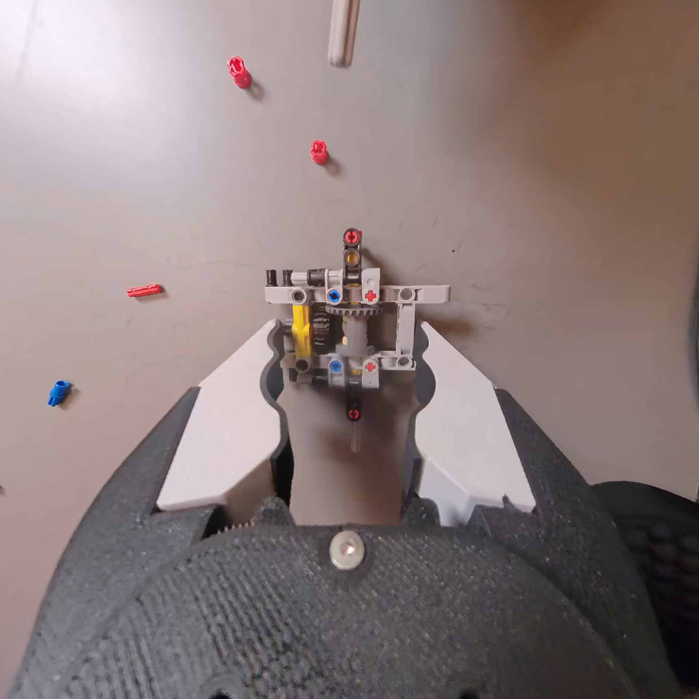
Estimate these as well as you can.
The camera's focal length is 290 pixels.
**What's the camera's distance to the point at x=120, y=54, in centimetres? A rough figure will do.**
It's roughly 13 centimetres from the lens.

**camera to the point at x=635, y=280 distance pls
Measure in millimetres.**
Its depth is about 157 millimetres.

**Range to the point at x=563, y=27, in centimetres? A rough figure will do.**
I'd say 13 centimetres.

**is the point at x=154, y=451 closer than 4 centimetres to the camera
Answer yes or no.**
no

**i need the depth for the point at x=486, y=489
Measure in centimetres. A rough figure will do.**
Maybe 6 centimetres.

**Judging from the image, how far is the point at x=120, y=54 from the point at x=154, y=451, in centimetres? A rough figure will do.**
The distance is about 17 centimetres.

